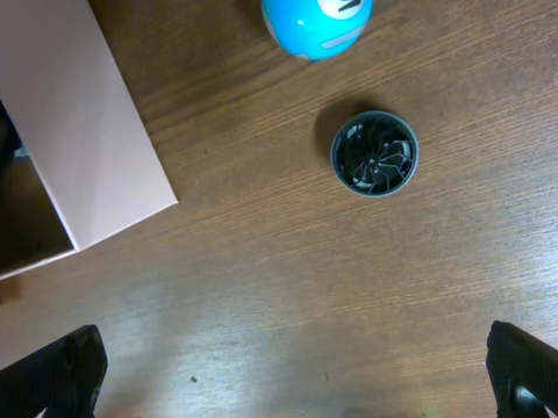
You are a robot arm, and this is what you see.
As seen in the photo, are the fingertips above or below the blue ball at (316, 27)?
In the photo, the fingertips are below the blue ball at (316, 27).

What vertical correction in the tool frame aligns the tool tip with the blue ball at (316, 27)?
The gripper should go 3.0 in up.

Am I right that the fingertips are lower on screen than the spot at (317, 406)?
No.

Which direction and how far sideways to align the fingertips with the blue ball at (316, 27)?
Best guess: 0.6 in to the right.

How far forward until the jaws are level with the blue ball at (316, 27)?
5.5 in or so.

